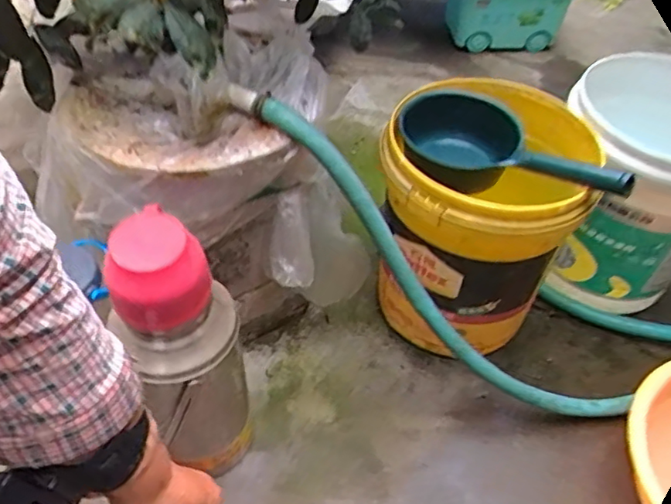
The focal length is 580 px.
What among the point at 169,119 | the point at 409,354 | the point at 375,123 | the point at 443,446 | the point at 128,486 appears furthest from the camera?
the point at 375,123

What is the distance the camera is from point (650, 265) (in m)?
1.003

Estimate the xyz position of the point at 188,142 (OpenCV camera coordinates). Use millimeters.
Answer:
(-180, -134, 713)

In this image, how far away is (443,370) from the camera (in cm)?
102.2

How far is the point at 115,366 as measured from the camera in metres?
0.359

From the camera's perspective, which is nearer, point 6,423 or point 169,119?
point 6,423

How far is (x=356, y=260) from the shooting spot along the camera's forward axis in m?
0.921

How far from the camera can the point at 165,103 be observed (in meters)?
0.743

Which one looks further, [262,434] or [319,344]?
[319,344]

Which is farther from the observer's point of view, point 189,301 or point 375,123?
point 375,123

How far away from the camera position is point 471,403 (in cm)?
97.9

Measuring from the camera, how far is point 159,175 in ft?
2.245

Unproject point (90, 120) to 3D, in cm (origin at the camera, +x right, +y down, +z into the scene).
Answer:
(-31.1, -16.8, 74.2)

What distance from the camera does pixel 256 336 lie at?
106.5 centimetres

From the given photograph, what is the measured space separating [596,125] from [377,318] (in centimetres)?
50.5

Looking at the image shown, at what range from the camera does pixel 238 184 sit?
0.729 meters

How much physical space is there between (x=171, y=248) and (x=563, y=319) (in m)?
0.803

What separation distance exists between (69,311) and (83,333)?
19 millimetres

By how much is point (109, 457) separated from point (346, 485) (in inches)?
23.55

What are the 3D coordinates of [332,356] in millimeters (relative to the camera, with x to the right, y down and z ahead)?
(-6, 188, 1049)

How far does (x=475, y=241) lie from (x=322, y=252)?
23.6 cm

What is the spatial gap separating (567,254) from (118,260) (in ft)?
2.660

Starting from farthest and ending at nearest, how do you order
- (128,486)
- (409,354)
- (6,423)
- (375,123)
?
(375,123)
(409,354)
(128,486)
(6,423)
